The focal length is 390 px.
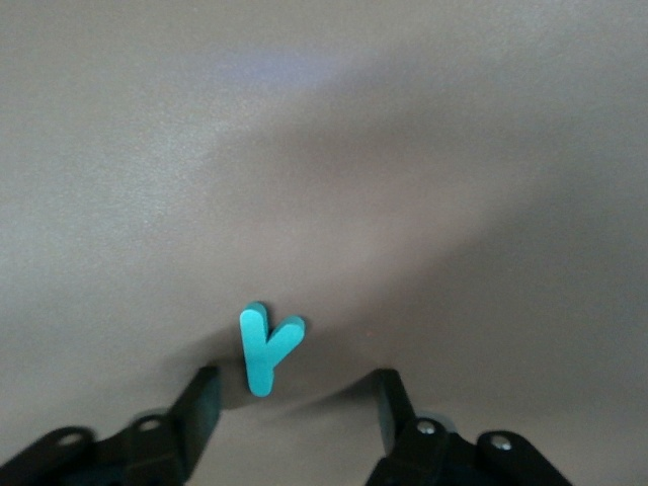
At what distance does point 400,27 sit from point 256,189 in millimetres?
70

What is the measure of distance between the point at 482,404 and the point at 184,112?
15.3 cm

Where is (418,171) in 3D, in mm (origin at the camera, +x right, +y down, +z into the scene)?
(31, -25, 133)

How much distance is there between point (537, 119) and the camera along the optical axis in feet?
0.42

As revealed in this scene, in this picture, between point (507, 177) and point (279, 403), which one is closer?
point (507, 177)

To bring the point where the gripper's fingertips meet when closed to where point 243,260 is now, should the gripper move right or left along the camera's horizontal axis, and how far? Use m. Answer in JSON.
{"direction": "left", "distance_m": 0.019}

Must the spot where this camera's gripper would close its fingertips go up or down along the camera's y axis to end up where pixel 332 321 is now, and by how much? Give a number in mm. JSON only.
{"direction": "up", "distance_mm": 31}

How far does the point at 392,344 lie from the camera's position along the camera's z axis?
147 millimetres

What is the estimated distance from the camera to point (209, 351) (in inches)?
5.92

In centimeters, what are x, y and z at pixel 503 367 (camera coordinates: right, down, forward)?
(6.7, 4.6, 14.7)

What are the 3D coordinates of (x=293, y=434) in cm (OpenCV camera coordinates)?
(-1.3, 7.7, 15.7)

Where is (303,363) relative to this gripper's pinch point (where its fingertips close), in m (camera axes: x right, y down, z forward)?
(0.002, -0.014, -0.014)

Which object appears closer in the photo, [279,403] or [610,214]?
[610,214]

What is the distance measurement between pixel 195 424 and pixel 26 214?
97mm

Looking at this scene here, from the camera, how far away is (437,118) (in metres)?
0.13

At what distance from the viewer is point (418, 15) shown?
0.401ft

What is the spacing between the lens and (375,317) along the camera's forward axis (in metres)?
0.14

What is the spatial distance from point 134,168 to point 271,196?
4.9cm

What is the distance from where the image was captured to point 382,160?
132 millimetres

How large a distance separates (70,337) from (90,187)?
0.06 meters

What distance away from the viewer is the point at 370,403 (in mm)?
153

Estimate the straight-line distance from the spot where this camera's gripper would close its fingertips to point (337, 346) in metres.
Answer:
0.03

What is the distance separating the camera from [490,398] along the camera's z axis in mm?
151

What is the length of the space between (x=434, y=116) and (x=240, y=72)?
0.07 m
